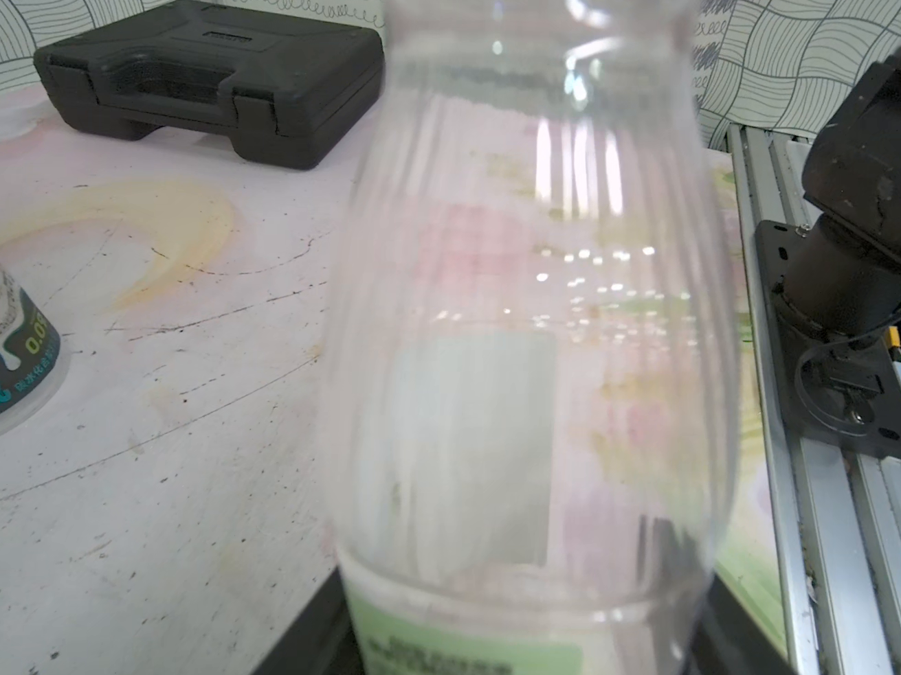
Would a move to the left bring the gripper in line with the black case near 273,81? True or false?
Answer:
true
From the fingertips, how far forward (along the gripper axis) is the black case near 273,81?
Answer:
Still 0.347 m.
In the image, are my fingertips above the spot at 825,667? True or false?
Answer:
True.
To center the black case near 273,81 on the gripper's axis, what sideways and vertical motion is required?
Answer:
Go 0.201 m to the left and 0.059 m up.
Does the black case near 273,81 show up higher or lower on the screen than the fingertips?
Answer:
The black case near 273,81 is higher in the picture.
